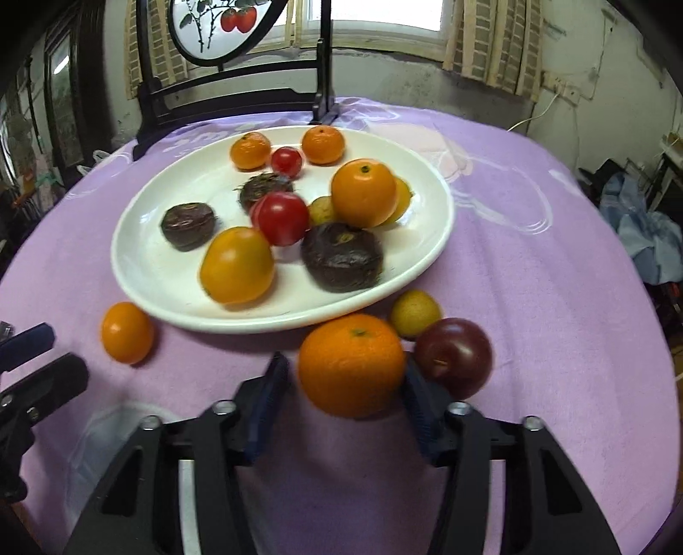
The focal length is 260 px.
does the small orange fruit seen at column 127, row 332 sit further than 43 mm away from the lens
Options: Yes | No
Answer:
Yes
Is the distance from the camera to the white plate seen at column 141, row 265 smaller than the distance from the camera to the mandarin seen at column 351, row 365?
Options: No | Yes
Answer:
No
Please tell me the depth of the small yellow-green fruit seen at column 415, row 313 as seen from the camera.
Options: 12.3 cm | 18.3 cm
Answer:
12.3 cm
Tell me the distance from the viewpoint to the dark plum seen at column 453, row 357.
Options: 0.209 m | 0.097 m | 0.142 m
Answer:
0.097 m
